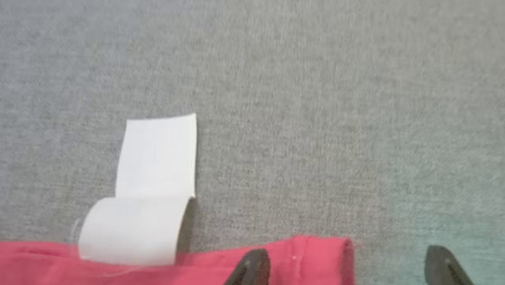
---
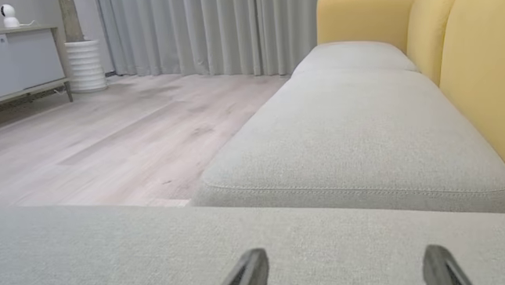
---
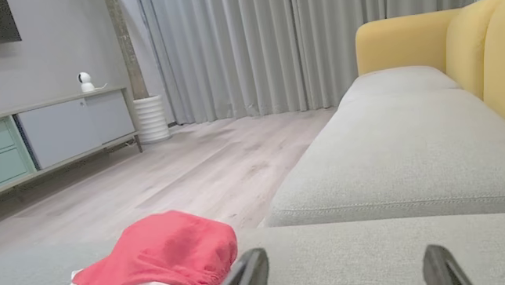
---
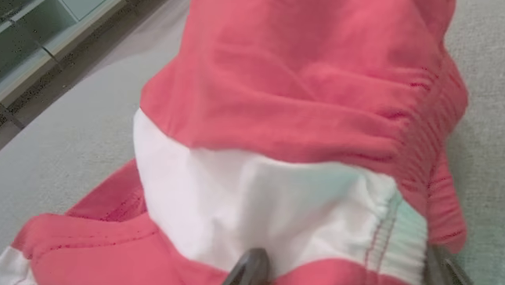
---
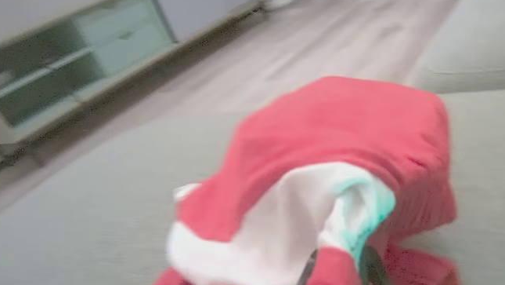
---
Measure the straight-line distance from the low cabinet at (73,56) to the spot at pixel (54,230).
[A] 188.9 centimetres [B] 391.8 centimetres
A
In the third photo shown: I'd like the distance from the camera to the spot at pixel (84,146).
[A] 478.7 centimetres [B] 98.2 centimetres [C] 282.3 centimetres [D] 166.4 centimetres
C
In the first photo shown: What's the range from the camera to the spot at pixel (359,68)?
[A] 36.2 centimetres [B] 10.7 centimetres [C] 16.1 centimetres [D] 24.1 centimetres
C
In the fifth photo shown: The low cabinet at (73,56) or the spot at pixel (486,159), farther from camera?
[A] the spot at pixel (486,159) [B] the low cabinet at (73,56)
B
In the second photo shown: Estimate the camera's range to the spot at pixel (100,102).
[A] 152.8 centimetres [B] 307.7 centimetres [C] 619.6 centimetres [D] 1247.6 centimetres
B
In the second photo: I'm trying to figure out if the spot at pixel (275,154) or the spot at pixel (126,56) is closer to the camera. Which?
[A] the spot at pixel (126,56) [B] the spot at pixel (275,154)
B
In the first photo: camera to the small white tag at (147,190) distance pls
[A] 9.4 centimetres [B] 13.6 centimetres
B
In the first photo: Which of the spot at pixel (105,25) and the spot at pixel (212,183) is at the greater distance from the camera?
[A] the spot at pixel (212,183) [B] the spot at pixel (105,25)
B
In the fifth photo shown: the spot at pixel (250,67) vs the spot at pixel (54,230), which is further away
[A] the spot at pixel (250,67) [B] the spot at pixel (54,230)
A
